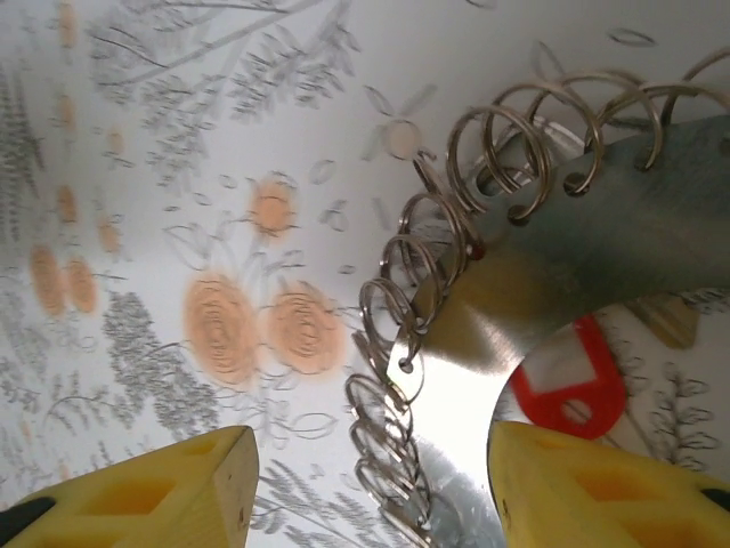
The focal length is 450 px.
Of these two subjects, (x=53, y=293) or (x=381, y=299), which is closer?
(x=381, y=299)

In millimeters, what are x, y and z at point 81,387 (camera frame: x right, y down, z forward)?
(-157, 62, 241)

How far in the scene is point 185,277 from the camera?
0.167m

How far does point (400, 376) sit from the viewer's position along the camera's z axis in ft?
0.376

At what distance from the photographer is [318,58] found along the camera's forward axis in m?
0.116

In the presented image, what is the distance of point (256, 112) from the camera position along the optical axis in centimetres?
13.1

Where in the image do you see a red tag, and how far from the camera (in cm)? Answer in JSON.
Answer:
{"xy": [570, 383], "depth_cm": 9.4}

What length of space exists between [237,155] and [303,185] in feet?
0.094

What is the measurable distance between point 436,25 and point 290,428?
12.5 centimetres

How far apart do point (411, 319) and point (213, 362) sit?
9.2 centimetres

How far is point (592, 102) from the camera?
0.083 m

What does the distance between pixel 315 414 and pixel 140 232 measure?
104mm

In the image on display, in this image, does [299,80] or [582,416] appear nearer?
[582,416]

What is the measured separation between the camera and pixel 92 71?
17.8 centimetres

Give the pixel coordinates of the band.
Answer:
[593,246]

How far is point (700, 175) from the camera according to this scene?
72mm

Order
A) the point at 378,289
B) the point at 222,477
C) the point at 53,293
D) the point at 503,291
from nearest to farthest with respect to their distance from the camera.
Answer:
the point at 222,477 → the point at 503,291 → the point at 378,289 → the point at 53,293

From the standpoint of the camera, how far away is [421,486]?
0.398 feet

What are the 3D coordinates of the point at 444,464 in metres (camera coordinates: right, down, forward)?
(0.020, 0.049, 0.115)
